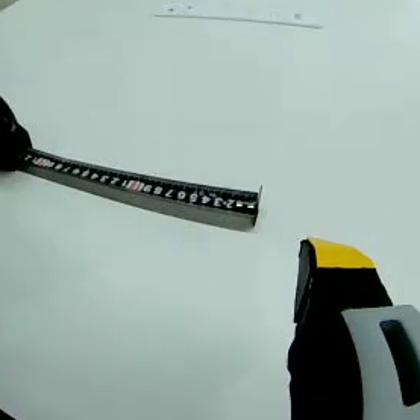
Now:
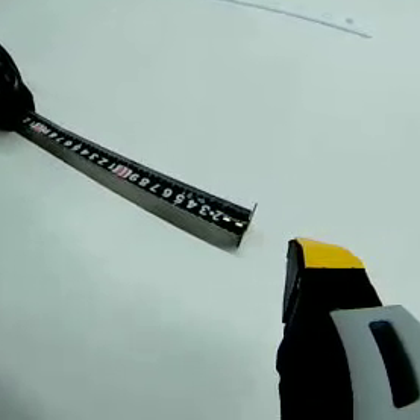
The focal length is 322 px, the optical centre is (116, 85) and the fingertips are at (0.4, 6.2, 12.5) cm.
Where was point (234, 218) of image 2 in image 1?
[246, 202]
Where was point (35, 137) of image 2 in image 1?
[39, 171]
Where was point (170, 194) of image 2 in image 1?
[184, 196]
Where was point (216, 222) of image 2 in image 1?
[230, 209]
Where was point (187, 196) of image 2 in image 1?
[199, 194]
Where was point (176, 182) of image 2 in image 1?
[187, 184]
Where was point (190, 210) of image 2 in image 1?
[205, 204]
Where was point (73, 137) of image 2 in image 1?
[79, 164]
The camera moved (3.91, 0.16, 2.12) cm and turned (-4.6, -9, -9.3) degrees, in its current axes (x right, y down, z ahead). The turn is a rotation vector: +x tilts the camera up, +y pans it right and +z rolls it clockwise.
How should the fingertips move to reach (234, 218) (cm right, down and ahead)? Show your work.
Same point in image 1: (246, 202)
Lens distortion: noticeable, but triangulation still works here
Without the rotation = (246, 202) rotated by (4.6, 9, 9.3) degrees = (284, 205)
Parallax in x = 284 - 234 = 50 px
Pixels from centre = 284 - 116 = 168 px
Depth = (focal length · move right - pixels from centre · move ahead) / parallax = (322 · 3.91 - 168 · 2.12) / 50 = (1259.02 - 356.16) / 50 = 902.86 / 50 = 18.1 cm
Right of the camera ≈ 7.4 cm
Down from the camera ≈ 8.4 cm
Offset = (right, down, depth) - fingertips = (7.4, 8.4, 18.1) - (0.4, 6.2, 12.5) = (7.0, 2.2, 5.6) cm
If I closed now, would that point be between the fingertips? no
